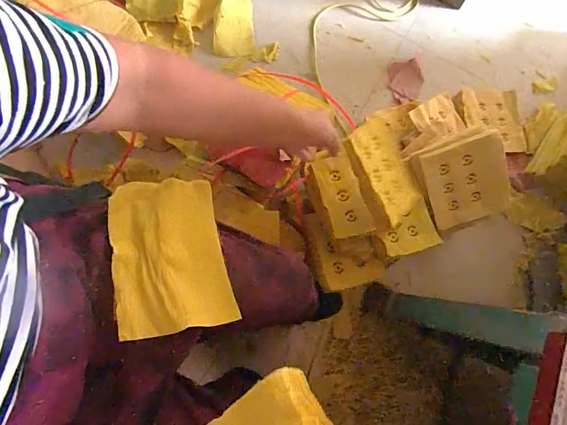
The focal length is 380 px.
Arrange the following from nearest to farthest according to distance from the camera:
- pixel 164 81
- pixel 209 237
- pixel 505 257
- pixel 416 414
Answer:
pixel 164 81 < pixel 209 237 < pixel 416 414 < pixel 505 257

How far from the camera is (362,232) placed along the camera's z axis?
2.735ft

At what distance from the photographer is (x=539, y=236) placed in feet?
3.58

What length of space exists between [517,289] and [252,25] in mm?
1115

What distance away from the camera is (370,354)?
38.00 inches

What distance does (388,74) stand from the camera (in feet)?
4.00

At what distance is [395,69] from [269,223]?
77.7 centimetres

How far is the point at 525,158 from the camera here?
3.845ft

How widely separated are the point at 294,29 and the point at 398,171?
68.6cm

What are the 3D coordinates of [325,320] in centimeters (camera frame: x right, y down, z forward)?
(11.0, 28.5, 101.3)

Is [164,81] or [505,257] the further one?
[505,257]

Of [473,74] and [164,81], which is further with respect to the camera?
[473,74]

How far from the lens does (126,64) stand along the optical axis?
13.08 inches

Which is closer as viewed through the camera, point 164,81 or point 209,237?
point 164,81

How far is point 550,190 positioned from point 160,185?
1100mm

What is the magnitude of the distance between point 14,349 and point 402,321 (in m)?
0.86

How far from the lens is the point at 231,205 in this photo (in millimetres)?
742

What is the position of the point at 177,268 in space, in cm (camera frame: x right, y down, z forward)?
(-13.0, 6.9, 47.0)

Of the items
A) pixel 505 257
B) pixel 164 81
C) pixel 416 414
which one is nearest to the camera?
pixel 164 81

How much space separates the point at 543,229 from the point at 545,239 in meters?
0.03

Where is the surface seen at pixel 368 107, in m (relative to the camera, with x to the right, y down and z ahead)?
(0.270, -0.333, 1.212)

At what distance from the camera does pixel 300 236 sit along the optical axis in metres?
0.93

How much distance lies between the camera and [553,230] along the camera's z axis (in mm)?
1077
